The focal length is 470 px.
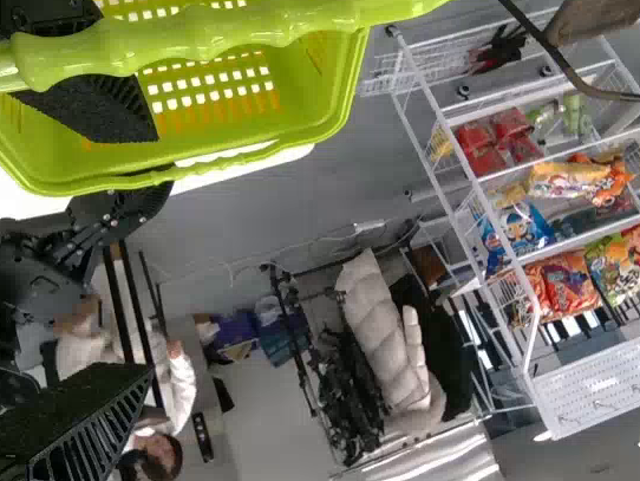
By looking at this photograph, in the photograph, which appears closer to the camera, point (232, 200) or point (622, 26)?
point (622, 26)

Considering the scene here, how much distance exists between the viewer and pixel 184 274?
308.4cm

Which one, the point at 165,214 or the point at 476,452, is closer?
the point at 165,214

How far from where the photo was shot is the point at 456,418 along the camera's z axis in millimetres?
3497

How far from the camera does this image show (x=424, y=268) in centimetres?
391.1

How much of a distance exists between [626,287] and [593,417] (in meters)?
0.45

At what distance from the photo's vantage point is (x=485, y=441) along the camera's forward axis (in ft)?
11.65

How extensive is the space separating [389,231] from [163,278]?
5.593 feet

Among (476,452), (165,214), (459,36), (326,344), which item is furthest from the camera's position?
(476,452)

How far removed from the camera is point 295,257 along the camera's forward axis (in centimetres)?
344.7

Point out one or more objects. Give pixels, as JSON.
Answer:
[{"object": "raised handle", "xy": [200, 32]}]

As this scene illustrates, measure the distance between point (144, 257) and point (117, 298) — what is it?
3.148ft

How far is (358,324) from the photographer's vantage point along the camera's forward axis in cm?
331.9

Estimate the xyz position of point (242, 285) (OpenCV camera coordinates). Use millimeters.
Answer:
(-608, 353, 3637)

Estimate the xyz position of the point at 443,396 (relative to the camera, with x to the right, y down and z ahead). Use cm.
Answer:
(85.3, 108.0, 318.2)

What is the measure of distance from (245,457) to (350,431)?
6.570 feet

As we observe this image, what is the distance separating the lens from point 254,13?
0.19 meters

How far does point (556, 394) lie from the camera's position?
1.47 m
